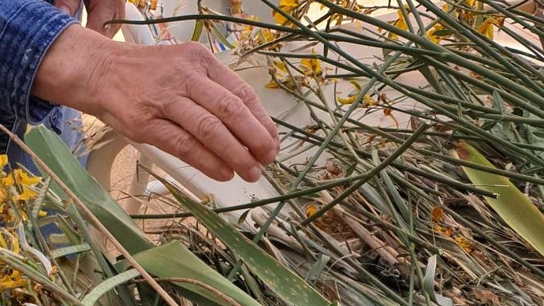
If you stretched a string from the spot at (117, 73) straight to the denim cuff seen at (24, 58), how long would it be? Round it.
About 9 cm
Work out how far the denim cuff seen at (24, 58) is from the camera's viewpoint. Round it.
About 101 cm
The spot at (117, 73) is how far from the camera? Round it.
About 96 cm
